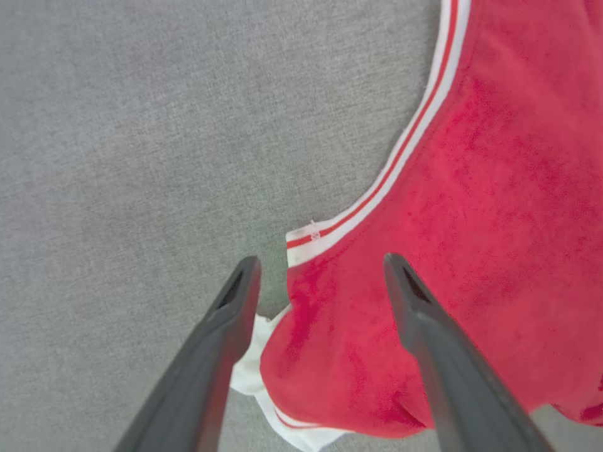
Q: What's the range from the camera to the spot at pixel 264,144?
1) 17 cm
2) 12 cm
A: 1)
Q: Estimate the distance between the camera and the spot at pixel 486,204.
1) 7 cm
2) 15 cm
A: 2)
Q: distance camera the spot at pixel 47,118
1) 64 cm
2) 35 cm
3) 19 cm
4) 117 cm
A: 3)
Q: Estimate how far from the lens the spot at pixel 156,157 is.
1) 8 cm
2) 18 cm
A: 2)
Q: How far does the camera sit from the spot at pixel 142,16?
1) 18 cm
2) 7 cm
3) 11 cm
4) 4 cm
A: 1)
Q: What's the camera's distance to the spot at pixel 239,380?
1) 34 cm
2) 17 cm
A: 2)
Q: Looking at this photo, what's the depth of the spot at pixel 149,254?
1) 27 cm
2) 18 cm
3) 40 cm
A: 2)
